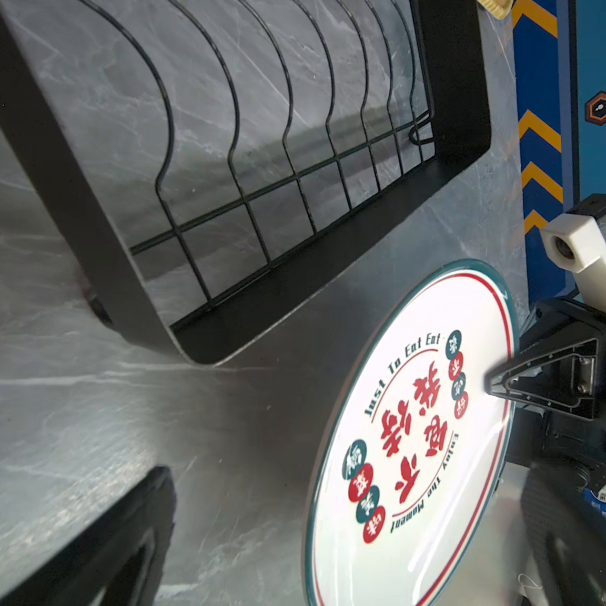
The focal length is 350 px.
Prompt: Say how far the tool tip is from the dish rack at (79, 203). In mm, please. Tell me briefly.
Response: About 99 mm.

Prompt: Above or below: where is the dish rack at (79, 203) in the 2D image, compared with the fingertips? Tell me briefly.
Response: The dish rack at (79, 203) appears above the fingertips in the 2D image.

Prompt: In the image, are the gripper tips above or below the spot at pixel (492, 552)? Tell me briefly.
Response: In the image, the gripper tips are above the spot at pixel (492, 552).

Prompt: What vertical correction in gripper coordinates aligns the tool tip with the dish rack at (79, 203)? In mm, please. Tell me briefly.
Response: The gripper should go 65 mm up.

